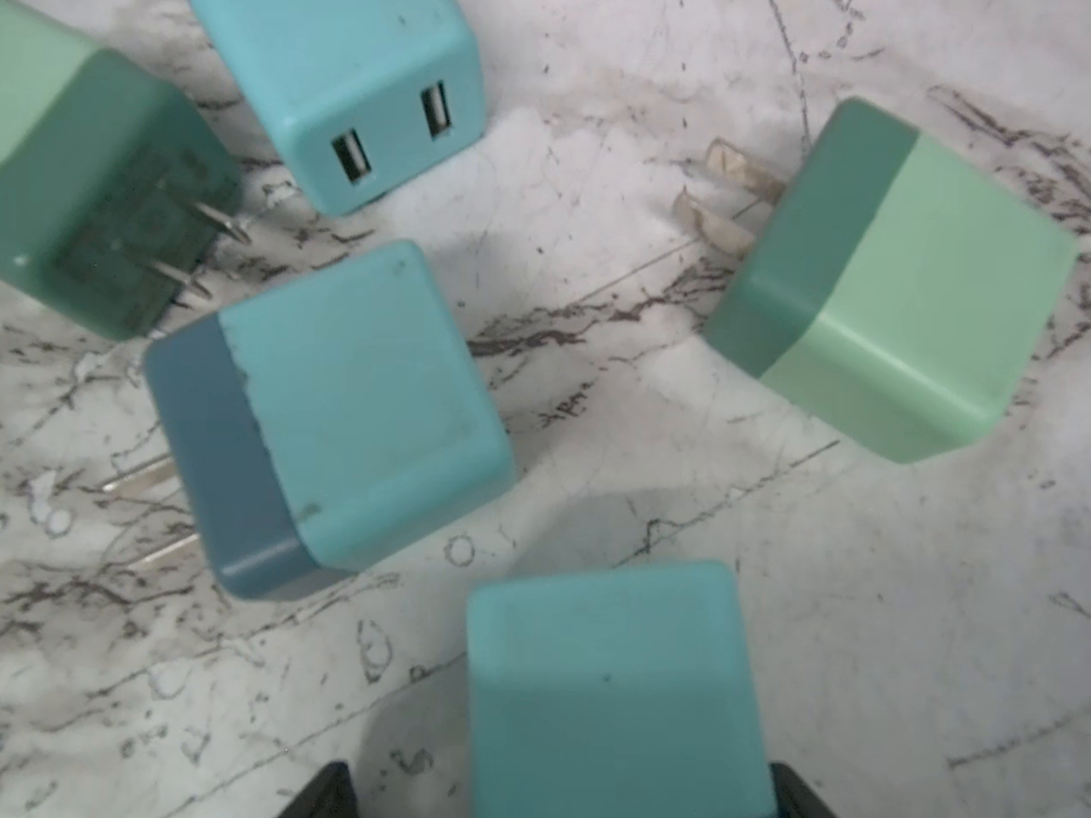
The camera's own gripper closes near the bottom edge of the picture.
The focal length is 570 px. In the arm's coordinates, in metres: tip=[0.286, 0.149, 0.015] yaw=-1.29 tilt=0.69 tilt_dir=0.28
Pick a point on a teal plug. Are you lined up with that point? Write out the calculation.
Teal plug: pixel (619, 735)
Where the gripper would land if lowered vertically: (556, 798)
Offset right in the image ≈ 0.008 m
Offset up in the image ≈ 0.013 m
Image right, in the arm's axes = (cos(yaw), sin(yaw)) = (cos(-1.29), sin(-1.29)) = (0.277, -0.961)
Image up, in the arm's axes = (-sin(yaw), cos(yaw)) = (0.961, 0.277)
Move = offset right × image right + offset up × image up = 0.008 × (0.277, -0.961) + 0.013 × (0.961, 0.277) = (0.015, -0.004) m
New position = tip + move = (0.286, 0.149) + (0.015, -0.004) = (0.301, 0.145) m
Length of the move = √(0.015² + (-0.004)²) = 0.016 m
Lined up (within 0.02 m)? 0.016 < 0.02, so yes
